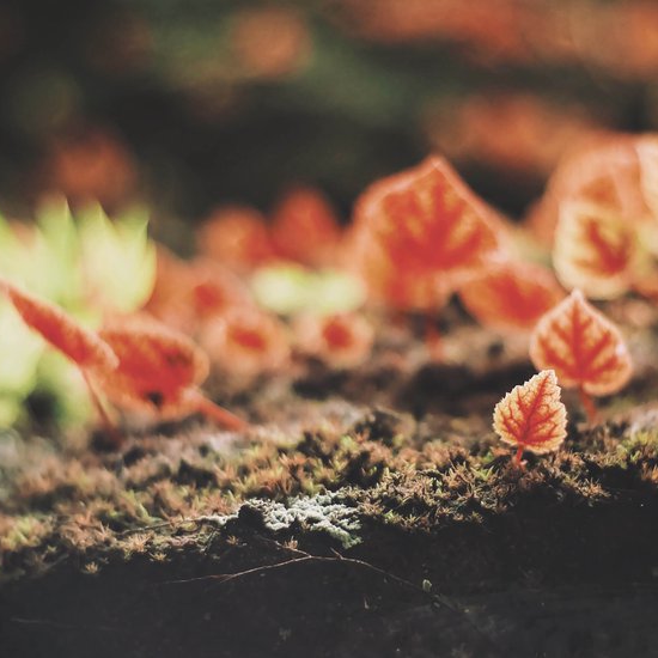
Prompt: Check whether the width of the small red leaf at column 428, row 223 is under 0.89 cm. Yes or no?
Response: no

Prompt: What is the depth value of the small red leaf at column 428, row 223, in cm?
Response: Approximately 14.7 cm.

